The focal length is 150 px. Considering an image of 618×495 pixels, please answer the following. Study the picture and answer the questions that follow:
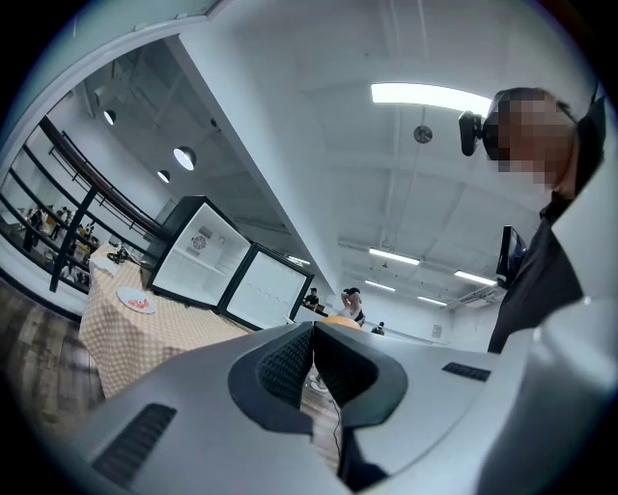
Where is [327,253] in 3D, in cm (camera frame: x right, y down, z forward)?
(50.5, 14.3, 439.6)

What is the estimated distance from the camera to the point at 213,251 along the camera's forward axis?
2.759 ft

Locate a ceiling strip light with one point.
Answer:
[429,96]

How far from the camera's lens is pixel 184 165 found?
2037 mm

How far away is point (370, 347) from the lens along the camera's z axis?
0.221 ft

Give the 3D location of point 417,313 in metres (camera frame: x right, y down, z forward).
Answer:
(4.698, 2.857, 5.297)

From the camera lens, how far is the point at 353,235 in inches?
178.02

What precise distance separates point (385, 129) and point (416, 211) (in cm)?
187.5

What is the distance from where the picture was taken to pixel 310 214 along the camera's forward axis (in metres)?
2.899

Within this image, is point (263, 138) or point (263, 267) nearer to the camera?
point (263, 267)

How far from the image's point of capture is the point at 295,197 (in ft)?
7.739

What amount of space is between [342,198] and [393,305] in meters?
5.194

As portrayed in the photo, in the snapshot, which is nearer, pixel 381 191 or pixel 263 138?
pixel 263 138

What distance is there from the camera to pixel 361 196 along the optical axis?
10.468 ft

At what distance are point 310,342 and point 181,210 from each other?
2.776 feet

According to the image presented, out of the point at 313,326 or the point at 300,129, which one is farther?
the point at 300,129

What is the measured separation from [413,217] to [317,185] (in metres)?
2.333

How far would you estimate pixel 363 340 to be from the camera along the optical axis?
0.076m
